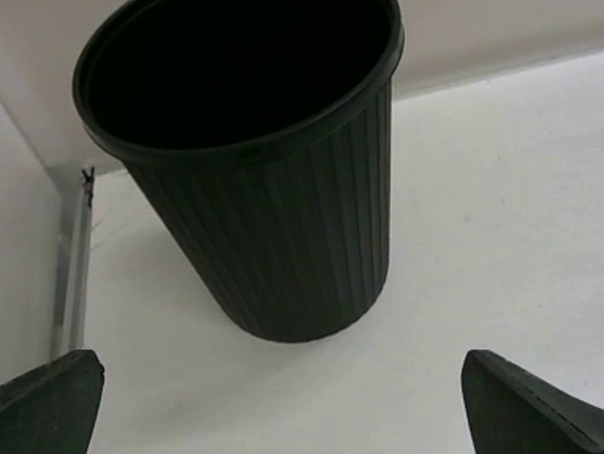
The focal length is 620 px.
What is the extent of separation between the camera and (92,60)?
0.481 metres

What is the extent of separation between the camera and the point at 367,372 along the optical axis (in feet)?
1.828

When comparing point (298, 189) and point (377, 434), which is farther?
point (377, 434)

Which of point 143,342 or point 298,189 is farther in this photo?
point 143,342

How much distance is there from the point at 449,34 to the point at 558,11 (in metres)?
0.135

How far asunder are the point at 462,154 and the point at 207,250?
362 mm

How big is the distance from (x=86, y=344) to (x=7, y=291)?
0.100 m

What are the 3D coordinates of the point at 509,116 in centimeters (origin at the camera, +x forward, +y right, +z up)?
(74.0, 24.5, 12.9)

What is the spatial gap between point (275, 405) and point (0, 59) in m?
0.500

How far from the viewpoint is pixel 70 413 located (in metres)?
0.126

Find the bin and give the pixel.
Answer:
(263,132)

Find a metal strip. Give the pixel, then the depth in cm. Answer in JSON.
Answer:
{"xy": [64, 304], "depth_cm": 72.1}

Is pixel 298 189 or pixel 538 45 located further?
pixel 538 45

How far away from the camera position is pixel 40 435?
4.34 inches

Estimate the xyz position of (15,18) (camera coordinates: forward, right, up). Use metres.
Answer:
(0.693, -0.307, 0.222)

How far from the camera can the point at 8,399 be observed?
4.07 inches

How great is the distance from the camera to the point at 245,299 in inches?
20.91

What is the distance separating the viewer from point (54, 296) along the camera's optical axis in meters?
0.751

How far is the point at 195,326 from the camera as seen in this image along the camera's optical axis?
62.8cm
